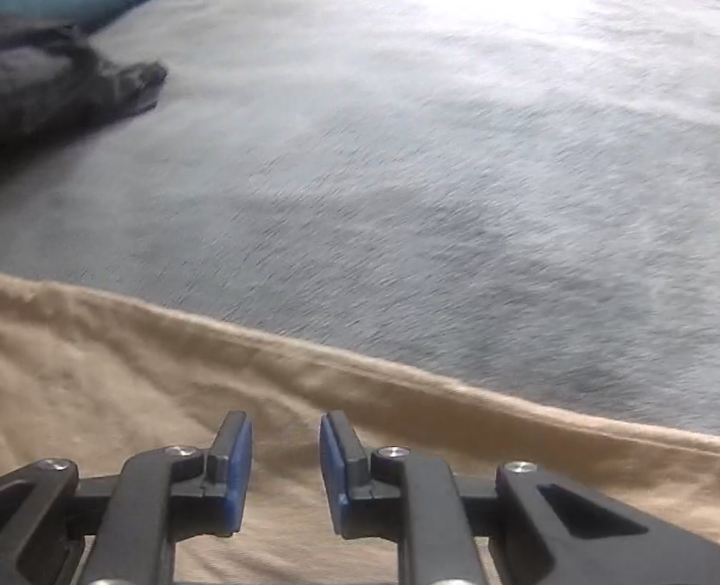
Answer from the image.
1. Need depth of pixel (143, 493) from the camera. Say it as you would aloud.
eight centimetres
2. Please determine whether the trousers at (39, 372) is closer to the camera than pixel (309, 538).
no
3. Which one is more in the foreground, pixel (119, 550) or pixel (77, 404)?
pixel (119, 550)
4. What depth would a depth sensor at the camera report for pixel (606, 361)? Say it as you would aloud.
twenty-four centimetres
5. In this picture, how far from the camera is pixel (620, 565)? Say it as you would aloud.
six centimetres
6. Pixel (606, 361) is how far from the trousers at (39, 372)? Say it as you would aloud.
twenty-six centimetres
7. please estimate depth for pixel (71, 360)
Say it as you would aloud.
twenty-five centimetres
